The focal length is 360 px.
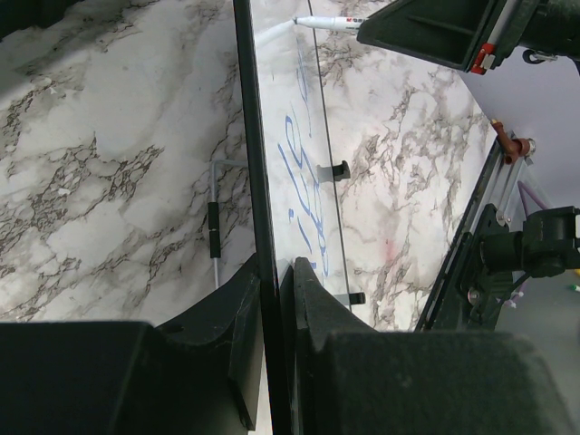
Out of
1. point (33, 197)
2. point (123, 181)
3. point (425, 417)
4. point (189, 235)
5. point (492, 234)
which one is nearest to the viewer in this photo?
point (425, 417)

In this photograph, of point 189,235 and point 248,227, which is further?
point 248,227

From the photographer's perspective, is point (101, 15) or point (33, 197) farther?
point (101, 15)

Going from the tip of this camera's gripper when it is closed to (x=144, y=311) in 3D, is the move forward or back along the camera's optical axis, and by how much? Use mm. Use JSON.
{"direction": "forward", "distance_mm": 148}

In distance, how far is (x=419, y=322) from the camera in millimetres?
483

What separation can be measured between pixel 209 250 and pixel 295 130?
0.178m

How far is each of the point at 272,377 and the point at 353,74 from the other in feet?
1.590

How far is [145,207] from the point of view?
31.4 cm

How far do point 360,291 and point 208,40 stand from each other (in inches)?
13.20

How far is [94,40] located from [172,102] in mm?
82

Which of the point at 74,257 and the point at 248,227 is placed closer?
the point at 74,257

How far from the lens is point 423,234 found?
52.4 cm

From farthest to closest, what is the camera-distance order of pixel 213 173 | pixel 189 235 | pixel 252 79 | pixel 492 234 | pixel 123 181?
pixel 492 234, pixel 213 173, pixel 189 235, pixel 123 181, pixel 252 79

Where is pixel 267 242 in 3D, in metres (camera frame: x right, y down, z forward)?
(-0.008, 0.007, 0.117)

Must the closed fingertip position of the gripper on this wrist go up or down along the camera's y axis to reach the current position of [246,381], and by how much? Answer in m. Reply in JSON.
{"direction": "down", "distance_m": 0.023}

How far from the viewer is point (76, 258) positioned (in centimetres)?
27.7

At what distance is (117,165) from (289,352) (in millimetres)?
264

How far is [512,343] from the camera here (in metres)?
0.034

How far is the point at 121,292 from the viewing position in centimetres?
29.1

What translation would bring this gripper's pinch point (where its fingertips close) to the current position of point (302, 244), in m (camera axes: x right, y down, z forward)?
(0.011, -0.008, 0.021)

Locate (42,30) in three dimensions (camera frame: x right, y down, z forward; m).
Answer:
(-0.209, -0.160, 0.294)

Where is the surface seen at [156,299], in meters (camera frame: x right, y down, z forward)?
(-0.117, 0.067, 0.304)

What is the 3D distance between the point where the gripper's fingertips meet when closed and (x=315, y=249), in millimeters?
63

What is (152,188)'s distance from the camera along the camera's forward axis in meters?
0.320

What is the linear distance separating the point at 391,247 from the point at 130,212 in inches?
12.93

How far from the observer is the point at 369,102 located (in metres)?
0.514

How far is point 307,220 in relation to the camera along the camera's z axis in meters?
0.196
